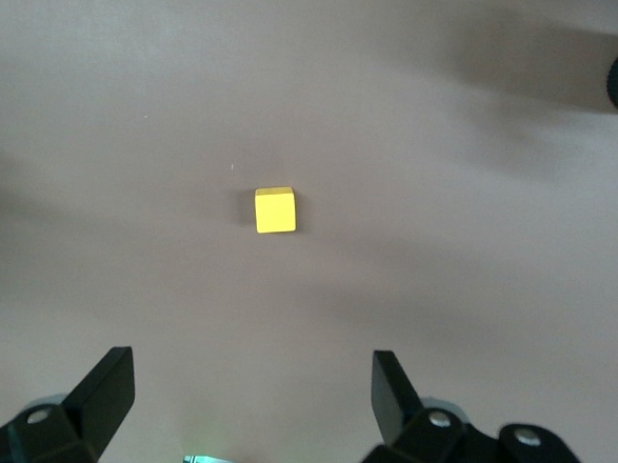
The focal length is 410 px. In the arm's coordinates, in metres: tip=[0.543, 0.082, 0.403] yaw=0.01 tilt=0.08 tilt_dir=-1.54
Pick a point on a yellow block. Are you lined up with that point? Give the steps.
Yellow block: pixel (275, 202)
Going straight down, the gripper lands at: (271, 202)
Offset right in the picture ≈ 0.005 m
Offset up in the picture ≈ 0.000 m
Picture right, in the arm's axes = (cos(yaw), sin(yaw)) = (cos(0.01), sin(0.01)) = (1.000, 0.010)
Picture up, in the arm's axes = (-sin(yaw), cos(yaw)) = (-0.010, 1.000)
Move = offset right * picture right + offset up * picture up = 0.005 * (1.000, 0.010) + 0.000 * (-0.010, 1.000) = (0.005, 0.000) m
New position = tip + move = (0.543, 0.082) + (0.005, 0.000) = (0.548, 0.082) m
Length of the move = sqrt(0.005^2 + 0.000^2) = 0.005 m
Lined up (within 0.02 m)? 0.005 < 0.02, so yes
